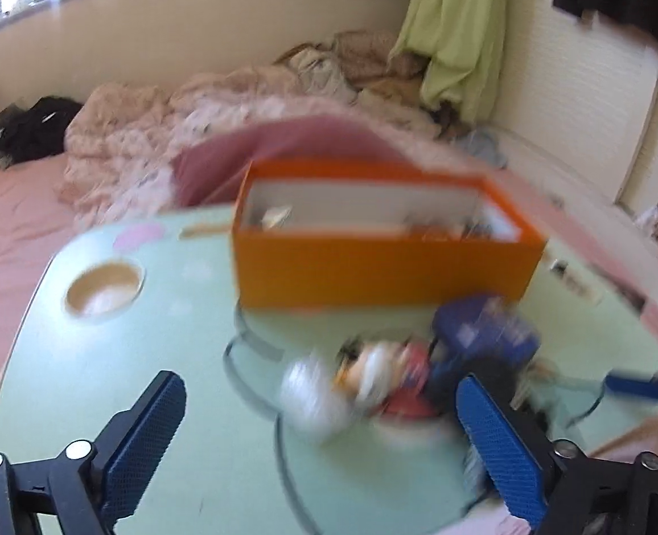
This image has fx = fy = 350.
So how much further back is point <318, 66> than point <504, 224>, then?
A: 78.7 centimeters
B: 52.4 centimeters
A: 78.7 centimeters
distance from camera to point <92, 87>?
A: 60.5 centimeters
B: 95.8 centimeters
B: 95.8 centimeters
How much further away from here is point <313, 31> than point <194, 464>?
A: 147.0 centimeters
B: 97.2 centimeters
B: 97.2 centimeters
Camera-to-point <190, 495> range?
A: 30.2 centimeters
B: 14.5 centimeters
B: 14.5 centimeters
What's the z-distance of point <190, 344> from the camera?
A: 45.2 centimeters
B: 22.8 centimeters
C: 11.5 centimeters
B: 22.8 centimeters
